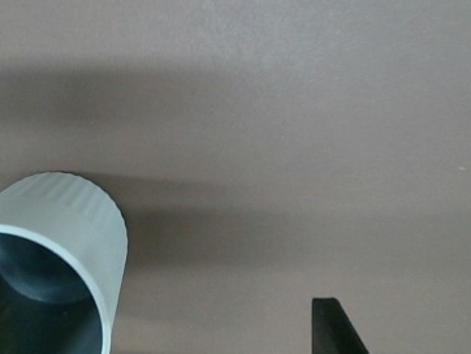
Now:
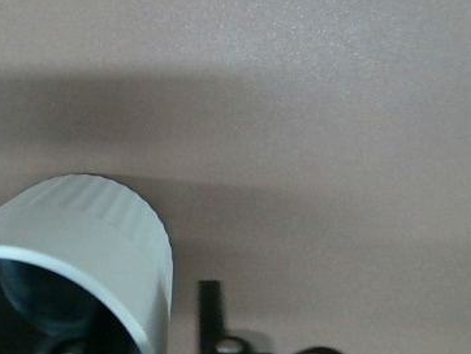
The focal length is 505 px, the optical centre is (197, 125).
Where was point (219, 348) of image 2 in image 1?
on the gripper
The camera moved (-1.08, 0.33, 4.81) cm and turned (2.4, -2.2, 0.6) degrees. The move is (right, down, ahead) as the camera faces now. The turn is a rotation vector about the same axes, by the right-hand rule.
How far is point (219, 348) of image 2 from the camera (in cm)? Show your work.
Match in image 1: it moves with the camera, so can't triangulate
Estimated depth ≈ 11.8 cm
